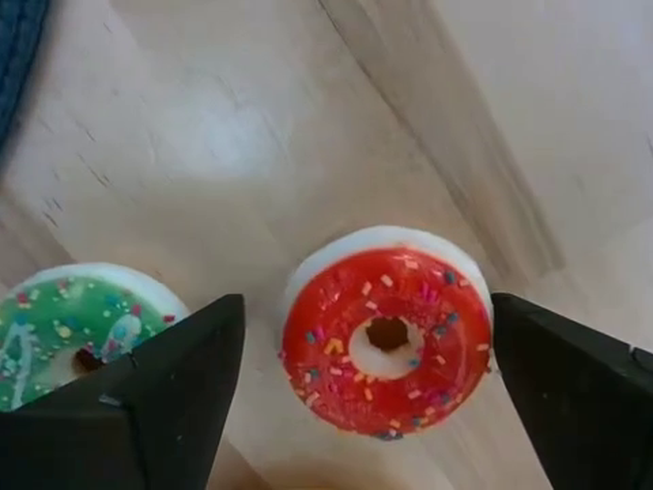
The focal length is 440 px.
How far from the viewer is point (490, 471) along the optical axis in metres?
0.124

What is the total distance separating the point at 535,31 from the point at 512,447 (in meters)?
0.106

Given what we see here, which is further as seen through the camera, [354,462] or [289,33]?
[354,462]

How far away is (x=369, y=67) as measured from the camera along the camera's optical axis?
9.4 centimetres

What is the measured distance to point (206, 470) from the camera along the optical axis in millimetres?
84

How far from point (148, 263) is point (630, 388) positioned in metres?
0.100

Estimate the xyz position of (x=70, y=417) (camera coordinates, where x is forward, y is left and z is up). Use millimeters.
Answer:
(47, 27, -18)

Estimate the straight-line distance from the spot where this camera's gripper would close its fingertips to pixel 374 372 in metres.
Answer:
0.017

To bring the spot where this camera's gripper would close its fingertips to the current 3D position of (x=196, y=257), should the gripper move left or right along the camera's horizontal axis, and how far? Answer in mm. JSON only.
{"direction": "left", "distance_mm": 44}

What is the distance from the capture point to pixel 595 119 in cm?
9.6

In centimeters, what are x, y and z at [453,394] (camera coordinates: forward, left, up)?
(9.2, -2.7, -3.1)

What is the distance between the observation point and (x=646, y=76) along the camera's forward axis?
0.306 ft

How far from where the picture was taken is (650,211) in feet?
0.334

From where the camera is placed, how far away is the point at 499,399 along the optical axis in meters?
0.117

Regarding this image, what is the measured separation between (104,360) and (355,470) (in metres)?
0.074

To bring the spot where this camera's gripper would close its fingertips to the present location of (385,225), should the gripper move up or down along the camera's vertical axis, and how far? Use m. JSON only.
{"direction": "up", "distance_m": 0.023}

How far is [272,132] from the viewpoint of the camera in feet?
0.321

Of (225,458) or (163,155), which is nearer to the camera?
(163,155)

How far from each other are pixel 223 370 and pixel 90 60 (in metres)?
0.071

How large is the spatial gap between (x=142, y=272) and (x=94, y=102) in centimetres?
4.0

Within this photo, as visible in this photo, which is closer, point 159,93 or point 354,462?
point 159,93

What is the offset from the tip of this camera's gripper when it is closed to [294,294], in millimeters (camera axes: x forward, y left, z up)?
(-13, 20, 8)

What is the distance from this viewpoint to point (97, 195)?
10.2 centimetres

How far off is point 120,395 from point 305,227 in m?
0.055

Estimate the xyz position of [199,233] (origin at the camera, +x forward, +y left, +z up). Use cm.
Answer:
(10.5, 3.0, 0.3)
